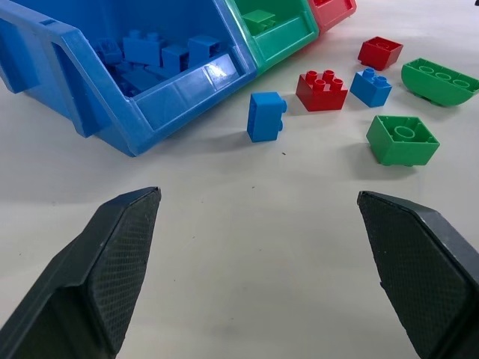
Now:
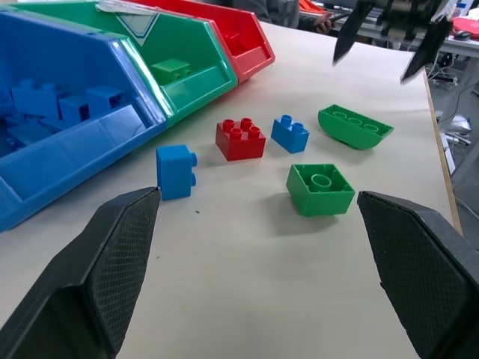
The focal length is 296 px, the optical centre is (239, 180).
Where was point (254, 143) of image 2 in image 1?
[336, 95]
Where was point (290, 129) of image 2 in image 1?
[372, 82]
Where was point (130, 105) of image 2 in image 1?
[227, 54]
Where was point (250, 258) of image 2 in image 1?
[332, 196]
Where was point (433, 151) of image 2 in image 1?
out of view
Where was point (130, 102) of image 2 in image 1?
[227, 51]
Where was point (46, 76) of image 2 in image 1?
[148, 27]
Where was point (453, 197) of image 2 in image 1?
out of view
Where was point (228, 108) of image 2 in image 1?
[307, 60]
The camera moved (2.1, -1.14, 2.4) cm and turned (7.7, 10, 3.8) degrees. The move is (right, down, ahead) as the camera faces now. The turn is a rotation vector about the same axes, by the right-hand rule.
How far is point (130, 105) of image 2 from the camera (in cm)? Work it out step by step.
In image 1: (227, 54)
Lens distortion: small
With the camera's turn undone = (227, 54) rotated by (-7.7, -10, -3.8) degrees = (169, 99)
Shift in x = 169 − 130 = 39 px
Pixels from centre = 169 − 239 = -70 px
Depth = (focal length × move right − pixels from centre × move ahead) / shift = (296 × 2.1 − (-70) × 2.4) / 39 = (621.6 − (-168)) / 39 = 789.6 / 39 = 20.2 cm
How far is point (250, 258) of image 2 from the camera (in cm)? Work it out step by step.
In image 1: (332, 196)
Lens distortion: small
With the camera's turn undone = (332, 196) rotated by (-7.7, -10, -3.8) degrees = (281, 231)
Shift in x = 281 − 250 = 31 px
Pixels from centre = 281 − 239 = 42 px
Depth = (focal length × move right − pixels from centre × move ahead) / shift = (296 × 2.1 − 42 × 2.4) / 31 = (621.6 − 100.8) / 31 = 520.8 / 31 = 16.8 cm
